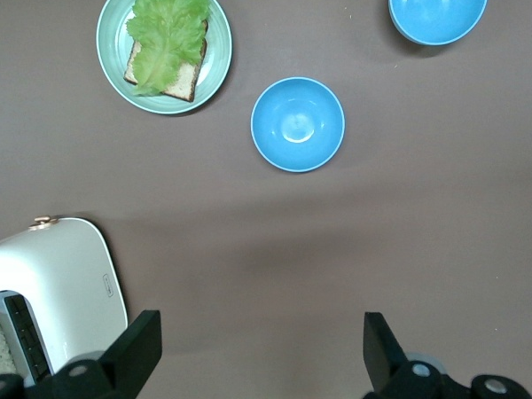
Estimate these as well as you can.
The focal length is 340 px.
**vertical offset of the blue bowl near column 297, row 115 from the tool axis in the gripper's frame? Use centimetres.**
up 14.4

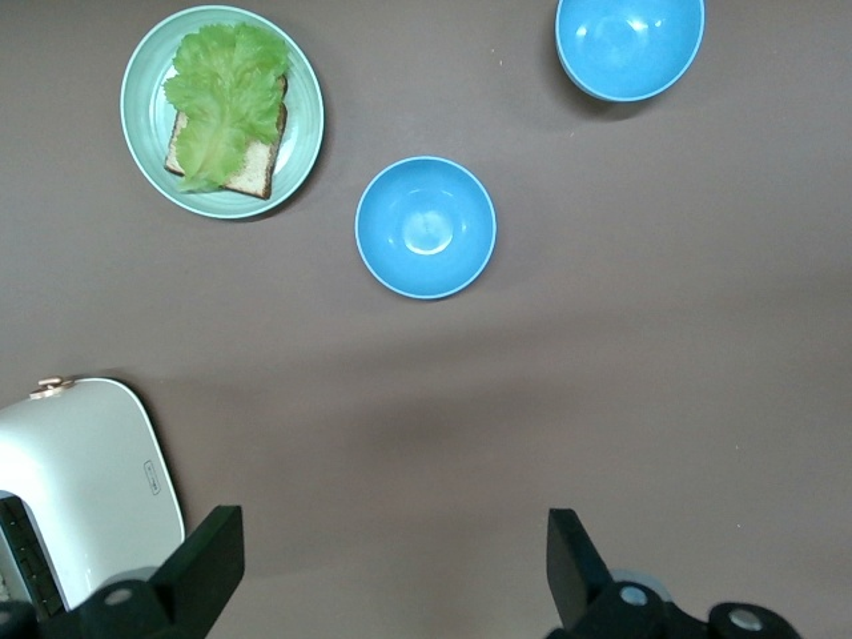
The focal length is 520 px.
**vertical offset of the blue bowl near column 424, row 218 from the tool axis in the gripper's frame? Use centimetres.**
up 13.8

